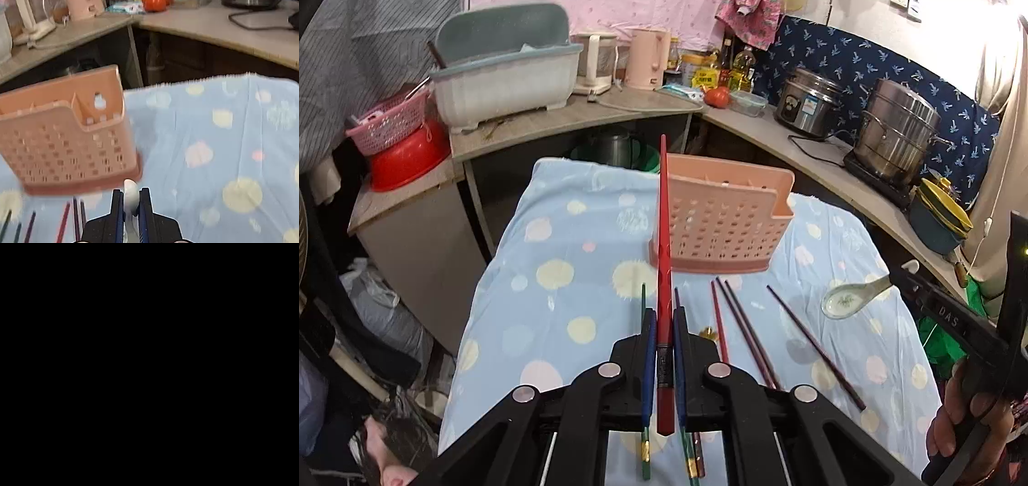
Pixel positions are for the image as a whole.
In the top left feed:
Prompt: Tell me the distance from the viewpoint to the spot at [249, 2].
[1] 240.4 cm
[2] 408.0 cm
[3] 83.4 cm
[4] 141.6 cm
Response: 3

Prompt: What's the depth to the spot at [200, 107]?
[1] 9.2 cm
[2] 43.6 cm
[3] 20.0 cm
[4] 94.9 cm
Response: 2

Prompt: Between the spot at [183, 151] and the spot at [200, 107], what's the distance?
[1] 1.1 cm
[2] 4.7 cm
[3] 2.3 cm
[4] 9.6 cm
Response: 4

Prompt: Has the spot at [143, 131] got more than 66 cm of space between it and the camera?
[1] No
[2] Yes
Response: 1

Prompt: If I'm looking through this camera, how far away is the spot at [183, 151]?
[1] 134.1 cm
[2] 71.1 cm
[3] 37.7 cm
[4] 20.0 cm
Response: 3

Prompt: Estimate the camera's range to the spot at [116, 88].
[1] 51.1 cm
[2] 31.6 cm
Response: 2

